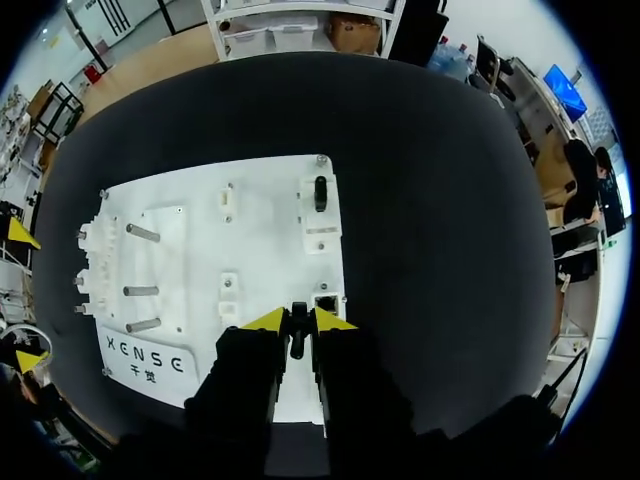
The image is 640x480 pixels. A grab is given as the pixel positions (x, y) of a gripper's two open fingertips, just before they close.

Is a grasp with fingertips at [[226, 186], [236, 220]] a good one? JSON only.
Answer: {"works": true}

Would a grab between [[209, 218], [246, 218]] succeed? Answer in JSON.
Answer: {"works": false, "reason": "slips"}

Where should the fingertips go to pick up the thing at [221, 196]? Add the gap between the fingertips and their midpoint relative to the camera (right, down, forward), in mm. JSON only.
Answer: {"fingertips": [[211, 203], [247, 203]], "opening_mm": 35, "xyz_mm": [-69, -27, 177]}

